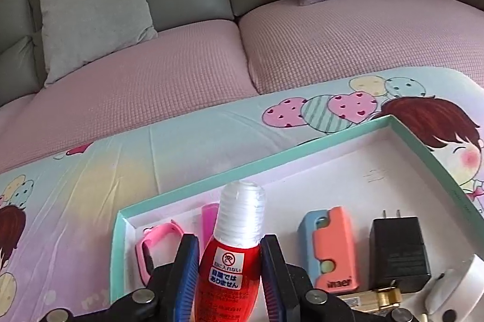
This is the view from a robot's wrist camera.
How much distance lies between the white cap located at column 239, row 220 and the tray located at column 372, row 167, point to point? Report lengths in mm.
192
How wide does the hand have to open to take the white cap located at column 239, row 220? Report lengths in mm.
19
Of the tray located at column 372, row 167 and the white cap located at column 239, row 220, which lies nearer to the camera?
white cap
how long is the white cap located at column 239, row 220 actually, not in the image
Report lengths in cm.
2.8
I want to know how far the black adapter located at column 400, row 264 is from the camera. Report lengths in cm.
15.5
